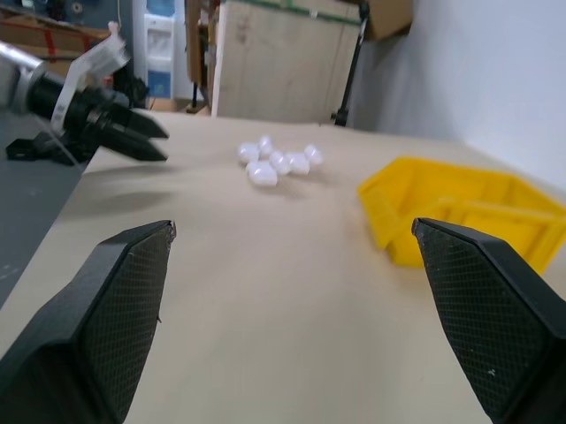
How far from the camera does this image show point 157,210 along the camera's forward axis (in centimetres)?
34.6

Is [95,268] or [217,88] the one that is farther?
[217,88]

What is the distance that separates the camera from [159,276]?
8.9cm

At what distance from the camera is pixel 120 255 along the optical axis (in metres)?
0.071

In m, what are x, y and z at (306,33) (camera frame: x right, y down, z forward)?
(0.081, -0.506, 0.983)

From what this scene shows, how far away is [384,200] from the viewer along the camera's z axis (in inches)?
13.97

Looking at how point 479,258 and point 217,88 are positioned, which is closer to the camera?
point 479,258

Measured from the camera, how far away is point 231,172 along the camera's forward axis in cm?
46.3

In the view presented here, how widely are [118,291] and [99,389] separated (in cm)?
1.7

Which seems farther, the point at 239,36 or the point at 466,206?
the point at 239,36

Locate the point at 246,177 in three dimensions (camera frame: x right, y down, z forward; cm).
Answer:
(-4.1, -4.4, 45.5)

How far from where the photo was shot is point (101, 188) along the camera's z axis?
0.369 m

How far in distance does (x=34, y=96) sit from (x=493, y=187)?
50.8 cm

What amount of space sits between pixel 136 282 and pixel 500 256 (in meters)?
0.076

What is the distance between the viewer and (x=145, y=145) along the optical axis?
37.7 centimetres

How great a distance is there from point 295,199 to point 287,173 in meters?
0.071

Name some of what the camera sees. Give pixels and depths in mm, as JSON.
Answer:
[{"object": "bin", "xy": [465, 216], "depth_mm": 297}, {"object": "cases", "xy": [275, 160], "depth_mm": 469}]

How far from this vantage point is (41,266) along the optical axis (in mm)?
252
